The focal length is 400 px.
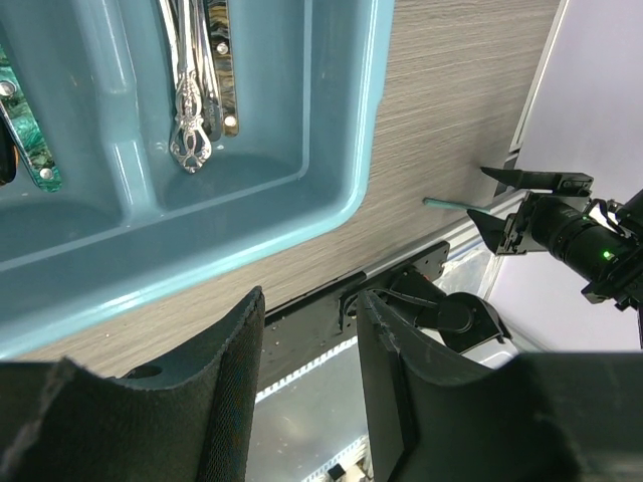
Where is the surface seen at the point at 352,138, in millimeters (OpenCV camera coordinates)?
(18, -63, 236)

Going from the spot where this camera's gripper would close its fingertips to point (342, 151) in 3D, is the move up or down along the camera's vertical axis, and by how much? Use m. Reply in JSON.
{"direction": "up", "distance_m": 0.075}

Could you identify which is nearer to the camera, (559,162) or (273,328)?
(273,328)

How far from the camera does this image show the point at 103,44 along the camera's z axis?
0.498ft

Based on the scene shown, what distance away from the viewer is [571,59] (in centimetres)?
51.3

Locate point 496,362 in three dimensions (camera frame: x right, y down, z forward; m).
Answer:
(0.190, 0.130, 0.427)

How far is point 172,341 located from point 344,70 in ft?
0.916

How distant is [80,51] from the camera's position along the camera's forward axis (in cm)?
15.6

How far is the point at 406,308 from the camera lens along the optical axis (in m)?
0.506

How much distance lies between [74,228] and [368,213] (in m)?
0.292

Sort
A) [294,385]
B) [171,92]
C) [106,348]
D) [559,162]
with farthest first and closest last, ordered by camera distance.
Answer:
[559,162]
[294,385]
[106,348]
[171,92]

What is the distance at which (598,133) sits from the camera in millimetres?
537

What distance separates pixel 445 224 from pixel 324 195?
341mm

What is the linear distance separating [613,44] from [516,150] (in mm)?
171

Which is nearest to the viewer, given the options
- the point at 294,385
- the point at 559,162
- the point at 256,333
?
the point at 256,333

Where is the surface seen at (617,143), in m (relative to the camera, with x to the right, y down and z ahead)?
(0.398, -0.135, 0.527)

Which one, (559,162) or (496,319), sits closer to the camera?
(496,319)

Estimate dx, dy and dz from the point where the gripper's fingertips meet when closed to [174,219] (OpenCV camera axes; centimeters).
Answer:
(-8.4, -3.2, 8.1)

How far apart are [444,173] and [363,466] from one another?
2.339 ft

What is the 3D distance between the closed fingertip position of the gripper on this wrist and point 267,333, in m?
0.305

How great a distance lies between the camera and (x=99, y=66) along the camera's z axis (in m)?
0.156

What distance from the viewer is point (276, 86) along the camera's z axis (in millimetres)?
253

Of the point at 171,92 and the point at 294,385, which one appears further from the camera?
the point at 294,385

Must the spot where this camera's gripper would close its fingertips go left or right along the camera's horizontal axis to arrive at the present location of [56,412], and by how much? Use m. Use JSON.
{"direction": "left", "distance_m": 0.019}

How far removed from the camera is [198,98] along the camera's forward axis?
241 mm

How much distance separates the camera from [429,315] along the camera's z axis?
48.2 cm

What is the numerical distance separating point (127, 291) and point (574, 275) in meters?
0.706
